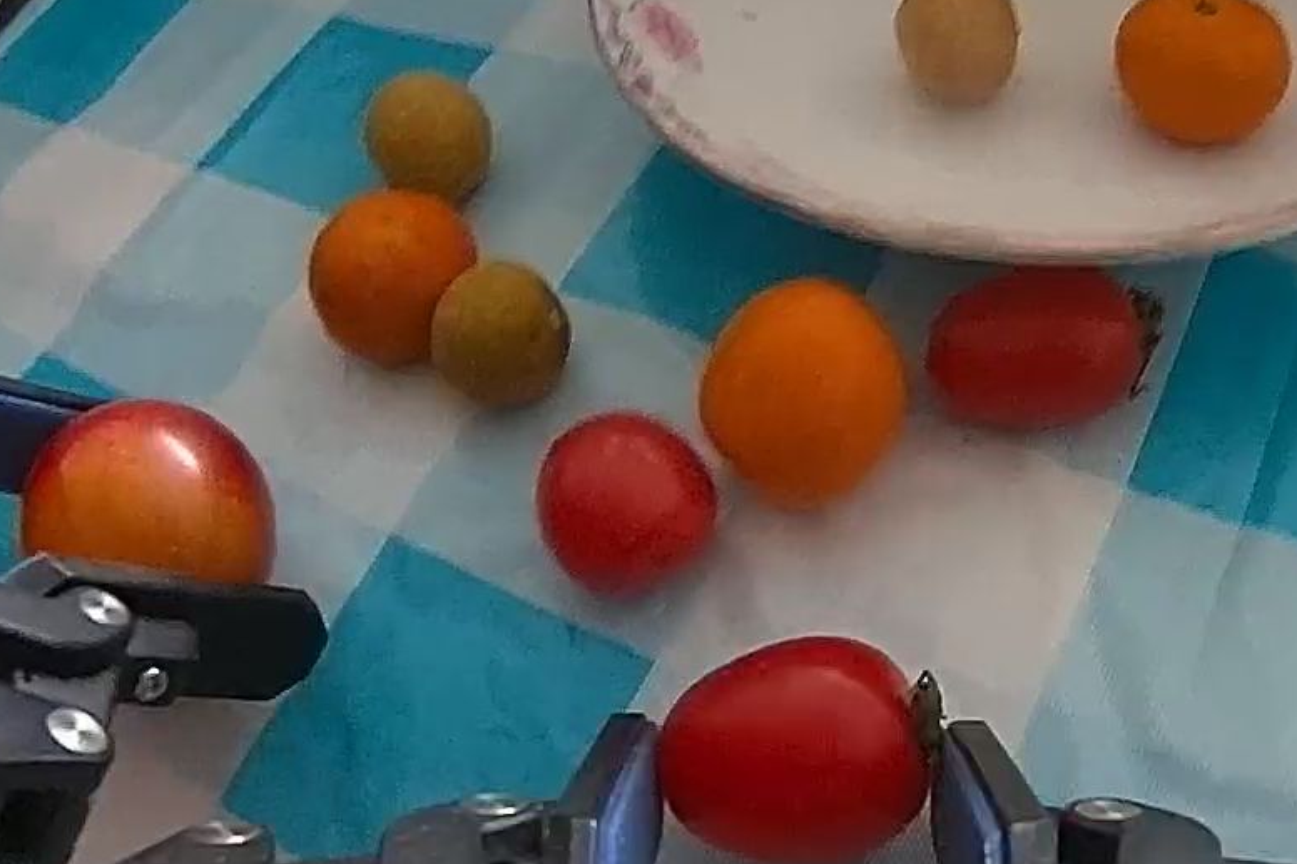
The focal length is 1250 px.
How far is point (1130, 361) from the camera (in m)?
0.194
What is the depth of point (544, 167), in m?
0.255
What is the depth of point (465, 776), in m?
0.187
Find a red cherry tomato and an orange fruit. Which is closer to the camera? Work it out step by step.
Red cherry tomato: pixel (788, 751), depth ≈ 13.4 cm
Orange fruit: pixel (806, 375), depth ≈ 18.6 cm
Depths: 13.4 < 18.6
Answer: red cherry tomato
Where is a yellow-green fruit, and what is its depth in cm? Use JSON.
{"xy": [427, 126], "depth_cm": 23.9}
